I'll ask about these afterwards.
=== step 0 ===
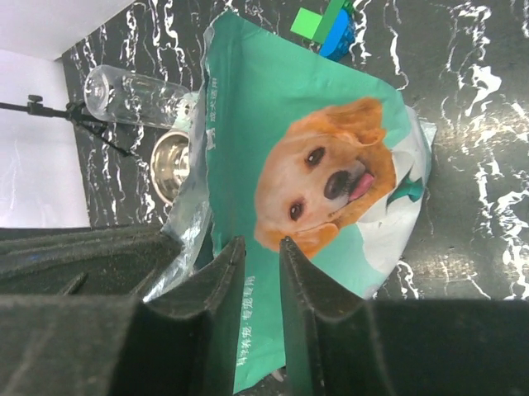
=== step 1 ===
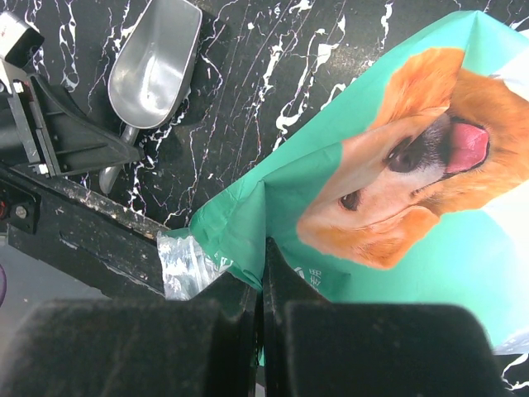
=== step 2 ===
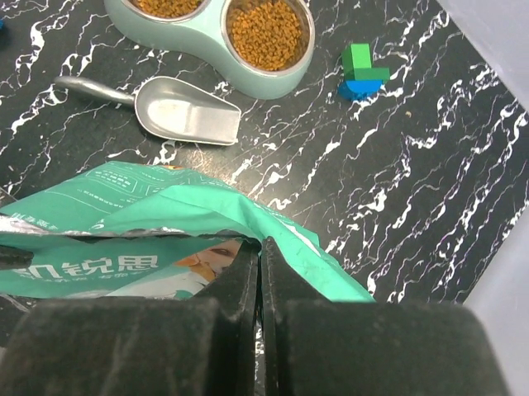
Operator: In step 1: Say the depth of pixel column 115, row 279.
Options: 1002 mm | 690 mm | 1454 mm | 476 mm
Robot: 476 mm
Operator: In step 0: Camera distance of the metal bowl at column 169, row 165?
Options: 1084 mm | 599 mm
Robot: 599 mm
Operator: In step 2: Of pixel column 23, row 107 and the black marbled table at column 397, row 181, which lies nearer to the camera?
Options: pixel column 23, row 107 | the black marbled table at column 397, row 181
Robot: pixel column 23, row 107
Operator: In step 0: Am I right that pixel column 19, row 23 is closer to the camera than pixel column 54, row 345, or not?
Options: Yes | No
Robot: No
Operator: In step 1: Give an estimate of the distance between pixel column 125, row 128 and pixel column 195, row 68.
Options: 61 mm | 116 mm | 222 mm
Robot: 116 mm
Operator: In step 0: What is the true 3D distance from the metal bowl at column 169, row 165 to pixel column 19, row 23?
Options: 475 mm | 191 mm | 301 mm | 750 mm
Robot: 475 mm
